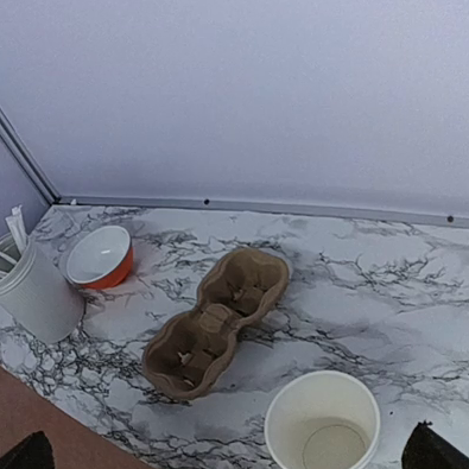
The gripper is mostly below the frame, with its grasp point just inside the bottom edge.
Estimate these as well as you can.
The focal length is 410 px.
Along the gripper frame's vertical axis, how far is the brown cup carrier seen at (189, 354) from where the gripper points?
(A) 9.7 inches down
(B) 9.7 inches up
A

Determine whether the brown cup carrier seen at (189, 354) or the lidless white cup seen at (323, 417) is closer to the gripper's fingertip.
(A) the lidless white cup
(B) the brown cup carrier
A

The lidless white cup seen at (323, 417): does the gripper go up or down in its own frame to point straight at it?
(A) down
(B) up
A

